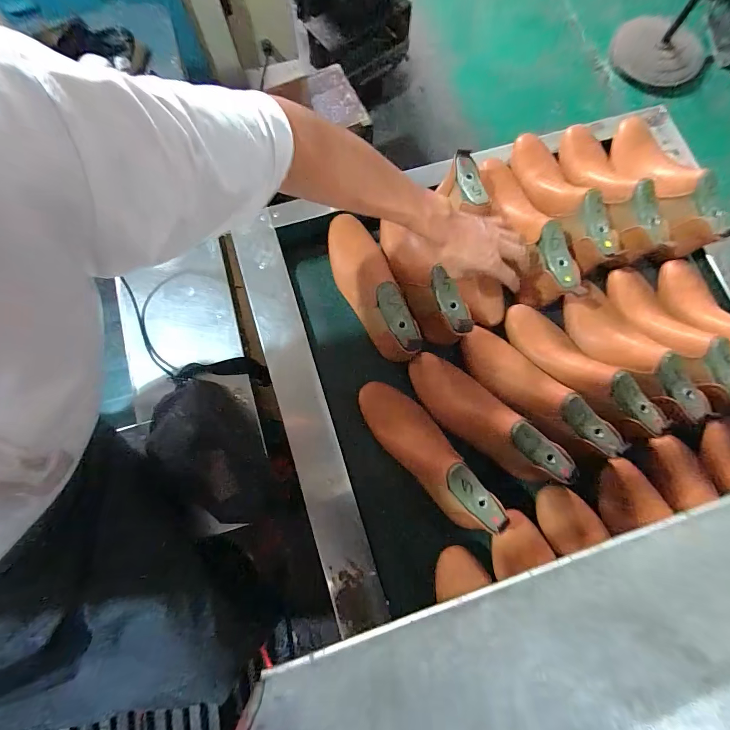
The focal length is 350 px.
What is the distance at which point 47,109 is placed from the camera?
0.179 m

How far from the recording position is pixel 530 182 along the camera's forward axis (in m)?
0.664

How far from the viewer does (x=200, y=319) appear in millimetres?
662

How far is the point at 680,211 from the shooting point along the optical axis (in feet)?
2.116

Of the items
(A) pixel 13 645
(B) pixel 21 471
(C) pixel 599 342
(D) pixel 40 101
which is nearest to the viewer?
(D) pixel 40 101

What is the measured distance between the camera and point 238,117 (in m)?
0.284

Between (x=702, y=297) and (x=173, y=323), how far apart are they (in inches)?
38.66

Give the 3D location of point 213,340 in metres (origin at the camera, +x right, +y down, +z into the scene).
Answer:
(-0.287, -0.047, 0.659)

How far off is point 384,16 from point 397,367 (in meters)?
1.508

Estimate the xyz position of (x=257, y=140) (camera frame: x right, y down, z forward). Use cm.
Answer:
(-9.2, -19.2, 29.7)

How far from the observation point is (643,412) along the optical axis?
54.1 cm

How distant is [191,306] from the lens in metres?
0.662

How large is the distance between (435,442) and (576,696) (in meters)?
0.430

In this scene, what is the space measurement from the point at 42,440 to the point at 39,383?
0.155 feet

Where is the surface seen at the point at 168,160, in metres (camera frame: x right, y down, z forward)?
(-0.136, -0.142, 0.242)

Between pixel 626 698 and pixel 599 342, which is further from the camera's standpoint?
pixel 599 342

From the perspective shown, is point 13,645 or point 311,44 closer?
point 13,645

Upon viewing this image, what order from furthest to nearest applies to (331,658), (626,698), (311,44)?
(311,44) → (331,658) → (626,698)

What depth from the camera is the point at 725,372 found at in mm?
556

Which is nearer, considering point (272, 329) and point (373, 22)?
point (272, 329)

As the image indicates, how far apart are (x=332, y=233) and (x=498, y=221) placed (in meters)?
0.282

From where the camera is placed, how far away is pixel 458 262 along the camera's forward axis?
494mm

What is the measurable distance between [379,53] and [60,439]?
1.783m
